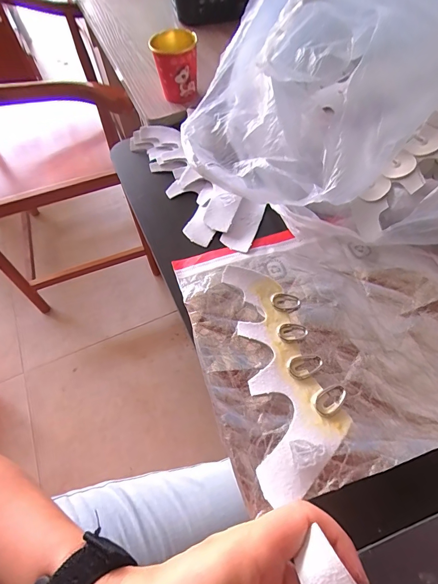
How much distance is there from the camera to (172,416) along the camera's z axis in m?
1.016

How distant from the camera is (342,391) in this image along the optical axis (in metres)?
0.307

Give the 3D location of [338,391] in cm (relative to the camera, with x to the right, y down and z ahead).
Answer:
(10.4, 8.7, 30.8)

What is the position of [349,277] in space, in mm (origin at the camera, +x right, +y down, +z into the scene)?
(136, -15, 370)

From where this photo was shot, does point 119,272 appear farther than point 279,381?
Yes

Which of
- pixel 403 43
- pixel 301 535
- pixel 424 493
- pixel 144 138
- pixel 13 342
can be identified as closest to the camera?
pixel 301 535

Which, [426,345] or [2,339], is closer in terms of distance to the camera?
[426,345]

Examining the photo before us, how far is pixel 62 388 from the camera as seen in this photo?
1089 millimetres

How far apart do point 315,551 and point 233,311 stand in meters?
0.215

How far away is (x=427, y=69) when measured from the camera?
13.63 inches

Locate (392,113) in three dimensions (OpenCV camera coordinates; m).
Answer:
(0.175, -0.180, 0.358)

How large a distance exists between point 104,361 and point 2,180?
69.8cm

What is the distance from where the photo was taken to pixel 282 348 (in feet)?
1.079

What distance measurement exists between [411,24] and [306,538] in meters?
0.405

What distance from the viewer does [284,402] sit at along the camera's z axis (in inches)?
12.23

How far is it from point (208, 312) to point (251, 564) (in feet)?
0.724

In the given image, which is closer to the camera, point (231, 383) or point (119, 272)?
point (231, 383)

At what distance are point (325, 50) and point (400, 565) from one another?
0.421 metres

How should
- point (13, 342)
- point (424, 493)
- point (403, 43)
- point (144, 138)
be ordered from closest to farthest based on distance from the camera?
point (424, 493) < point (403, 43) < point (144, 138) < point (13, 342)

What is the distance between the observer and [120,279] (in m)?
1.234

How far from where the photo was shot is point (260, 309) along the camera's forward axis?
35.3 centimetres

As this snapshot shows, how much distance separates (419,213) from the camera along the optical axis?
1.094ft

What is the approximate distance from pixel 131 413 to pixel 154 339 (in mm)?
232
